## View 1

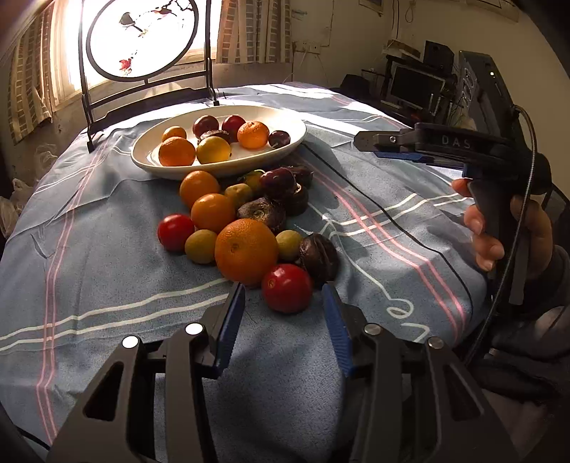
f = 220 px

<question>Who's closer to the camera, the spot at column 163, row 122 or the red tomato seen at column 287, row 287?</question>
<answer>The red tomato seen at column 287, row 287</answer>
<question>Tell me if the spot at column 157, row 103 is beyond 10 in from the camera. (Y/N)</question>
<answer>Y</answer>
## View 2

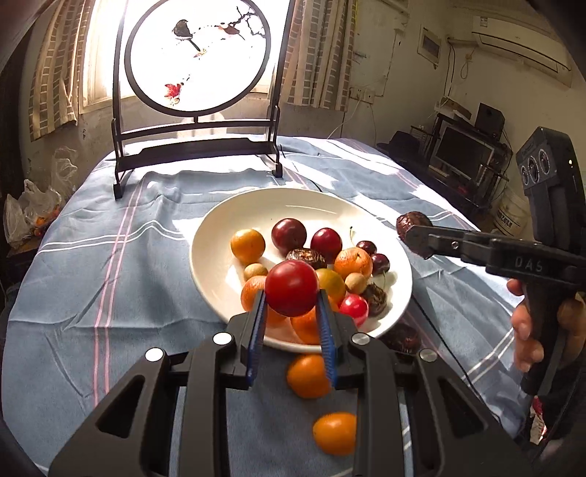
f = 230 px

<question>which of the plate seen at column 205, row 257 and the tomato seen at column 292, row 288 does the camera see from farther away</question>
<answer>The plate</answer>
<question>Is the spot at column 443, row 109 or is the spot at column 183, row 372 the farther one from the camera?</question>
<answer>The spot at column 443, row 109</answer>
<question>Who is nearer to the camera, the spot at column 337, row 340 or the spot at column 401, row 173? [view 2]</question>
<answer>The spot at column 337, row 340</answer>
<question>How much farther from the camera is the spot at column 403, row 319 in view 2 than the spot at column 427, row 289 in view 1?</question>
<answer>3.6 in</answer>
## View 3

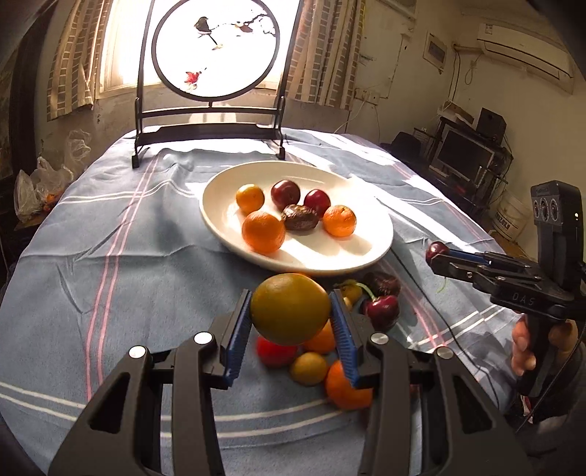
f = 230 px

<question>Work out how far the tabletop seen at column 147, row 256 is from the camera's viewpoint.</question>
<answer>Around 8.2 in</answer>
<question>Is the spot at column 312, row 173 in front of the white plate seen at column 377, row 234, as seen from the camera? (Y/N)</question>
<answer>N</answer>
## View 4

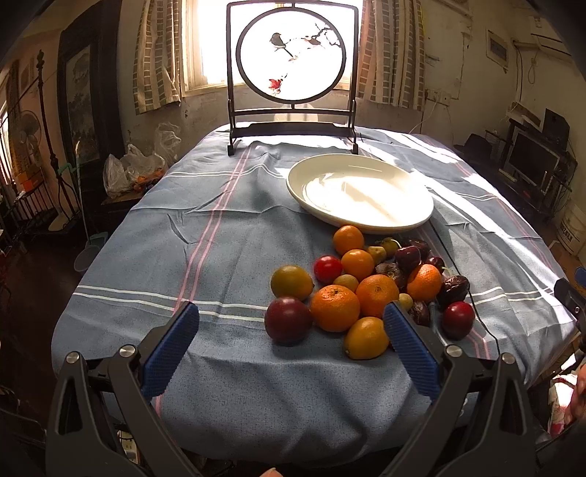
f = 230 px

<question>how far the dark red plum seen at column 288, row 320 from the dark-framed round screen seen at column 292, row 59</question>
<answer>Around 24.2 in</answer>
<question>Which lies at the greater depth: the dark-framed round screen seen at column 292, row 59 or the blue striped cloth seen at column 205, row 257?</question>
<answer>The dark-framed round screen</answer>
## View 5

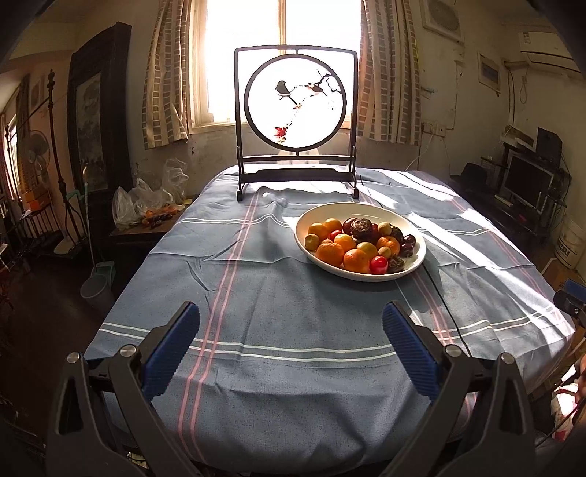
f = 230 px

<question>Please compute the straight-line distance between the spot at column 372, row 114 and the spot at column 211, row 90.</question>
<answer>Around 39.7 in</answer>
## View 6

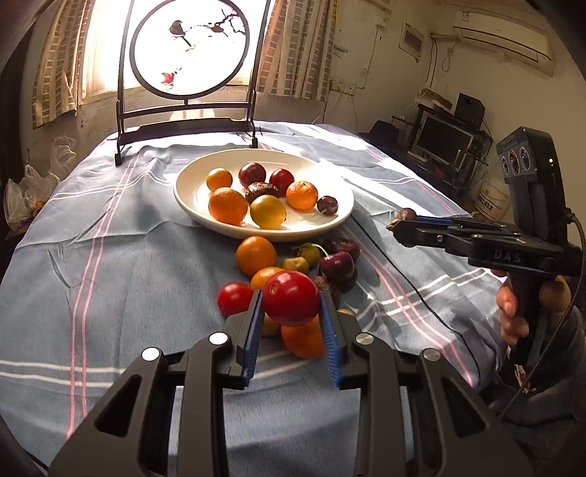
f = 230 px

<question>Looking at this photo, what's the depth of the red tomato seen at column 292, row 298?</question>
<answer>Around 4.2 in</answer>
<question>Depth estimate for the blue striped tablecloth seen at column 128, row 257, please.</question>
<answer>Around 7.8 in</answer>
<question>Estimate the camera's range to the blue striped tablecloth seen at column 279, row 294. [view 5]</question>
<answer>Around 13.0 in</answer>
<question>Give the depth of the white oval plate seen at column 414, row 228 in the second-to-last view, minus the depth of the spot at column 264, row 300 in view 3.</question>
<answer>12.6 in</answer>
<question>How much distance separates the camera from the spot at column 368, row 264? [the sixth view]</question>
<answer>Around 9.9 in</answer>
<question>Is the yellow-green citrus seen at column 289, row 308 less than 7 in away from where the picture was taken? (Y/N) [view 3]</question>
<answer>Y</answer>
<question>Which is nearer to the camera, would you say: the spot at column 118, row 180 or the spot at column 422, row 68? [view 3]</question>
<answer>The spot at column 118, row 180</answer>
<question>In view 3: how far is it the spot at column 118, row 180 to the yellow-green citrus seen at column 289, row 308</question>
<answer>Around 15.9 in</answer>
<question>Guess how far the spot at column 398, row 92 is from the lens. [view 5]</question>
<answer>Around 36.8 in</answer>
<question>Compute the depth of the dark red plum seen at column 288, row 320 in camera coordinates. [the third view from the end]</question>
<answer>Around 6.9 in</answer>
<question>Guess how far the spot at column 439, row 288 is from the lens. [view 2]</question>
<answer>Around 10.3 in</answer>
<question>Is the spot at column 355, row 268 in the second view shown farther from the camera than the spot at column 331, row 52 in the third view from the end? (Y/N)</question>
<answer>N</answer>
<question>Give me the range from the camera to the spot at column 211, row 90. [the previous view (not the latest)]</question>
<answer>Around 45.6 in</answer>
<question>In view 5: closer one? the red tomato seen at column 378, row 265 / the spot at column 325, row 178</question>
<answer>The red tomato seen at column 378, row 265</answer>
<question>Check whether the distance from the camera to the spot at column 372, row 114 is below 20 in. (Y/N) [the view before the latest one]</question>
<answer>N</answer>
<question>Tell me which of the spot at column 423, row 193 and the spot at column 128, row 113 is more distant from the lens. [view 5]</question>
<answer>The spot at column 128, row 113</answer>
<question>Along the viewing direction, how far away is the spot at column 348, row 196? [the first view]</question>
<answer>Around 8.8 in</answer>
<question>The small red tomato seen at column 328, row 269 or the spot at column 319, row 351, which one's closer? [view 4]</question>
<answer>The spot at column 319, row 351</answer>
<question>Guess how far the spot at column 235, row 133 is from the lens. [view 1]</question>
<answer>Around 11.2 in</answer>
